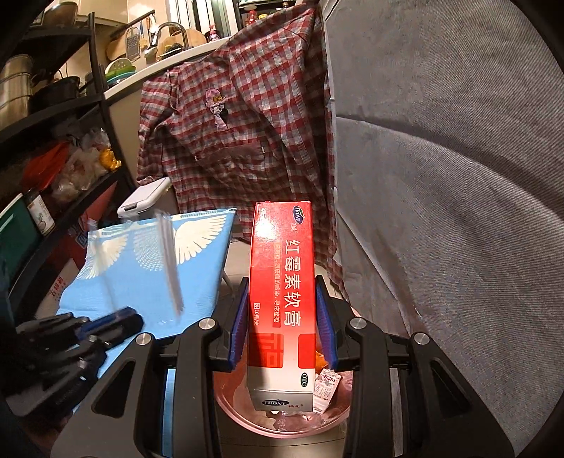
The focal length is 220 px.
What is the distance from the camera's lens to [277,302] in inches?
4.08

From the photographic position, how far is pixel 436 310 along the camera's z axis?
0.454 feet

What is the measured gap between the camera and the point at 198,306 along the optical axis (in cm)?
30.5

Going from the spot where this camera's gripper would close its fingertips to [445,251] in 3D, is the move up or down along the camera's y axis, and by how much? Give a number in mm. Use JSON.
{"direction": "up", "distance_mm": 21}

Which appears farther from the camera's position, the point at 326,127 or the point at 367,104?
the point at 326,127

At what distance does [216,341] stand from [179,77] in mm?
855

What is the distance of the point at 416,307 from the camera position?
175mm

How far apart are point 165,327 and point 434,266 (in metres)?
0.353

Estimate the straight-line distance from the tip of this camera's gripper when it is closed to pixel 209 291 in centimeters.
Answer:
23.9

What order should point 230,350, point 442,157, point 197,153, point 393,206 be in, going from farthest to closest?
point 197,153 > point 393,206 > point 442,157 > point 230,350

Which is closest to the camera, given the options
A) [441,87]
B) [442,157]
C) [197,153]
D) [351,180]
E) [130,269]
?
[441,87]

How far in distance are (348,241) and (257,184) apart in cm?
39.0

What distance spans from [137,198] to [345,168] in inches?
29.27

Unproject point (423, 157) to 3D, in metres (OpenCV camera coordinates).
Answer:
(0.114, -0.059, 0.139)

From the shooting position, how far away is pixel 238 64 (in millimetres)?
437

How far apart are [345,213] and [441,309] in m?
0.287

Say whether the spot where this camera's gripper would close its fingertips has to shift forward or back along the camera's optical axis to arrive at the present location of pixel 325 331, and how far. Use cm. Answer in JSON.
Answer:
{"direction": "back", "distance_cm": 4.4}

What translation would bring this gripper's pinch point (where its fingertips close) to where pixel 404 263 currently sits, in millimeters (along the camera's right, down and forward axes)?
(127, -3, 69)

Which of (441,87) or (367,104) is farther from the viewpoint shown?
(367,104)

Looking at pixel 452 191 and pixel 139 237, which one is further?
pixel 139 237

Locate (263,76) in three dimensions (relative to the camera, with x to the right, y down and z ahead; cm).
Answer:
(-4.3, -36.1, 41.1)

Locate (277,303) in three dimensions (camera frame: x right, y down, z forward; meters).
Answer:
(-0.002, 0.036, 0.104)

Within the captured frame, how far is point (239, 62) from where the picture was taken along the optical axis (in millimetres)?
433

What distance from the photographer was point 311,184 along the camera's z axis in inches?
20.11

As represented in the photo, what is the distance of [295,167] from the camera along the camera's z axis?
0.509m

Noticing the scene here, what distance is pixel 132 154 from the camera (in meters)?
0.744

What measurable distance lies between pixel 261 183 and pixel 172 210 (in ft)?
1.429
